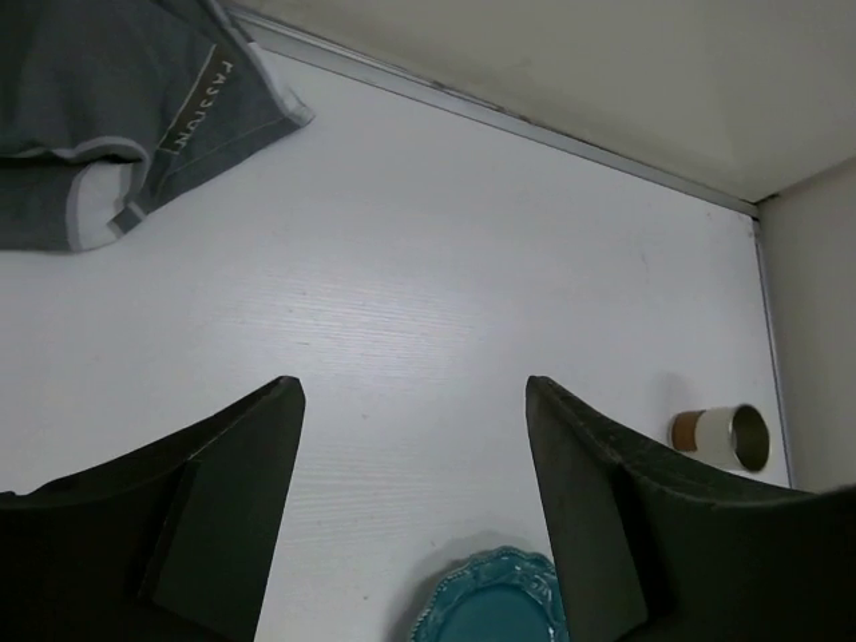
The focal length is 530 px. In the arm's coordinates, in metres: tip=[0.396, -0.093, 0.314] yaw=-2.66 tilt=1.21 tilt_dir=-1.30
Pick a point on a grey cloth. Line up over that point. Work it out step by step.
Grey cloth: at (135, 99)
Where the gripper would land: (245, 440)
Offset right in the image ≈ -0.106 m
Offset up in the image ≈ 0.251 m
Image right, in the arm's axes = (cos(yaw), sin(yaw)) = (cos(-2.66), sin(-2.66)) = (-0.886, -0.463)
Image up, in the arm's axes = (-sin(yaw), cos(yaw)) = (0.463, -0.886)
Move = offset right * image right + offset up * image up = -0.106 * (-0.886, -0.463) + 0.251 * (0.463, -0.886) = (0.210, -0.173) m
New position = tip + move = (0.396, -0.093) + (0.210, -0.173) = (0.606, -0.266) m
Length of the move = sqrt(0.210^2 + (-0.173)^2) = 0.272 m
Already lined up (within 0.02 m)? 0.272 >= 0.02, so no
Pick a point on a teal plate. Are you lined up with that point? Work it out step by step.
Teal plate: at (503, 598)
Where the gripper would land: (245, 440)
Offset right in the image ≈ 0.236 m
Offset up in the image ≈ -0.138 m
Image right, in the arm's axes = (cos(yaw), sin(yaw)) = (cos(-2.66), sin(-2.66)) = (-0.886, -0.463)
Image up, in the arm's axes = (-sin(yaw), cos(yaw)) = (0.463, -0.886)
Move = offset right * image right + offset up * image up = 0.236 * (-0.886, -0.463) + (-0.138) * (0.463, -0.886) = (-0.273, 0.013) m
New position = tip + move = (0.396, -0.093) + (-0.273, 0.013) = (0.123, -0.080) m
Length of the move = sqrt((-0.273)^2 + 0.013^2) = 0.273 m
Lined up (within 0.02 m)? 0.273 >= 0.02, so no
